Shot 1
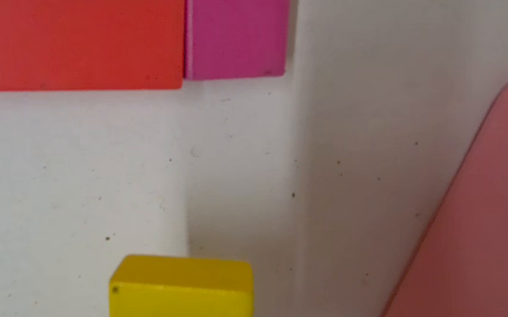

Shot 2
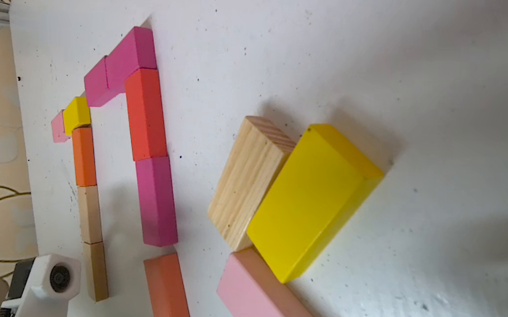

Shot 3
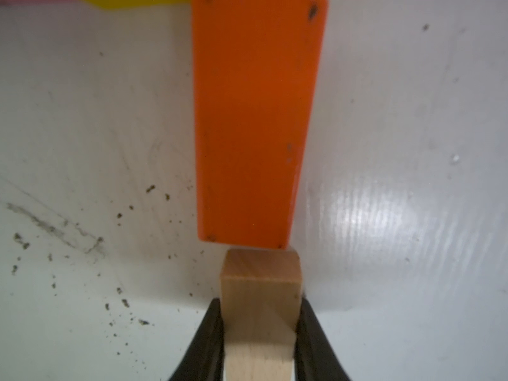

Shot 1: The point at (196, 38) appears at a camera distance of eleven centimetres.
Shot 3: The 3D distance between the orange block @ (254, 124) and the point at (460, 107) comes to six centimetres.
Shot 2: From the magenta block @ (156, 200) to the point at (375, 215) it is fourteen centimetres.
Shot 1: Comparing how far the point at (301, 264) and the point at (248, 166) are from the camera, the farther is the point at (301, 264).
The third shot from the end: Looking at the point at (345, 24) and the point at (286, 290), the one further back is the point at (286, 290).
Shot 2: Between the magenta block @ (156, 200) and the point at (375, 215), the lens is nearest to the point at (375, 215).
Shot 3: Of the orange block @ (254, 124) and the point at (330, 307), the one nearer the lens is the orange block @ (254, 124).
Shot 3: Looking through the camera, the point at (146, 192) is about eight centimetres away.
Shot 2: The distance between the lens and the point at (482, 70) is eleven centimetres.
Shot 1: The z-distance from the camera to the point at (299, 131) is fourteen centimetres.
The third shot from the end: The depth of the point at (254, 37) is eleven centimetres.
